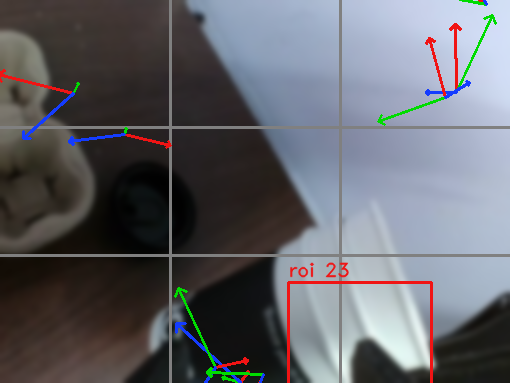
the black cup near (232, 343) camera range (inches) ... 5
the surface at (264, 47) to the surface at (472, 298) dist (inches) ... 21
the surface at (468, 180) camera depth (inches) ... 14
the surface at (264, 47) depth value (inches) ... 19
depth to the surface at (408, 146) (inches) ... 15
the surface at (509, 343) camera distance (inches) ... 3
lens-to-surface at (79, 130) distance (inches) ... 11
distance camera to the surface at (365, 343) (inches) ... 3
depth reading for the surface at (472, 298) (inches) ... 15
